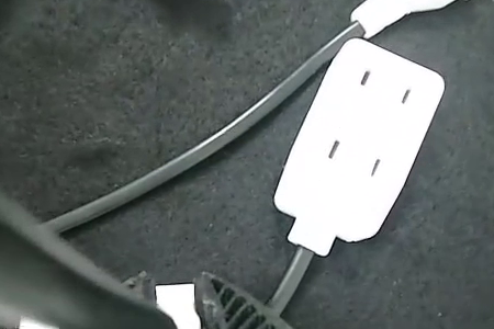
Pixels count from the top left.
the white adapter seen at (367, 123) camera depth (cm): 12.9
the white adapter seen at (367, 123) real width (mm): 30
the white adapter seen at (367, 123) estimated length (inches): 2.2
